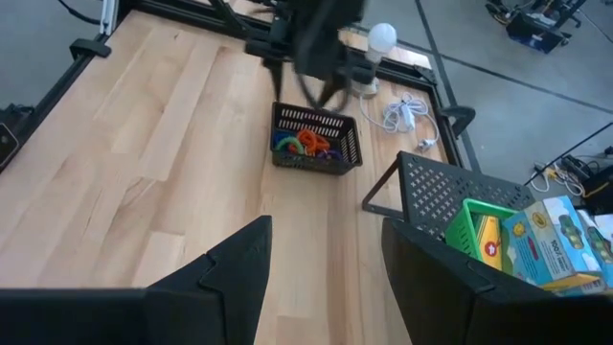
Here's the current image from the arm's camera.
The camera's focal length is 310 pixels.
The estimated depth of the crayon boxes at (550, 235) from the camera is 27.9 cm.
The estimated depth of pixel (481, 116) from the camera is 242.0 cm.
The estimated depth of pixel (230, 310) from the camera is 6.2 cm.
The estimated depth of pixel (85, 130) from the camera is 46.7 cm.
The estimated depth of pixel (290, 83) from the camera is 66.6 cm.
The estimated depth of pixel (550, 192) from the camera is 211.8 cm.
